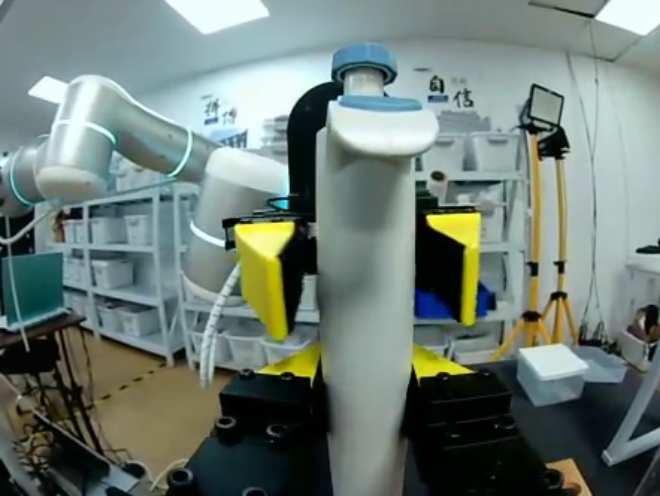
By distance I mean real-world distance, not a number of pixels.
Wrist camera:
How far is it from point (429, 345) over to point (218, 375)? Answer in a sentence. -> I'd say 1.52 m.
How far from the camera would you say point (574, 63) is? Answer in a sentence. -> It's 1.78 m away.
Next: depth of point (179, 214) minus depth of point (450, 180). Tell me briefly. -> Close to 0.47 m.
depth of point (218, 375)
Answer in a sentence. -> Point (218, 375) sits about 2.12 m away.
What's the z-distance of point (429, 345) from the camera? Tell me briefly. -> Around 1.91 m.
Distance of point (179, 214) relative to point (574, 63)? Tell me briefly. -> Just about 3.54 m.
Taking depth into account, what's the distance between point (550, 235) and point (450, 180)? Tell me briefly. -> Straight line: 1.04 m.
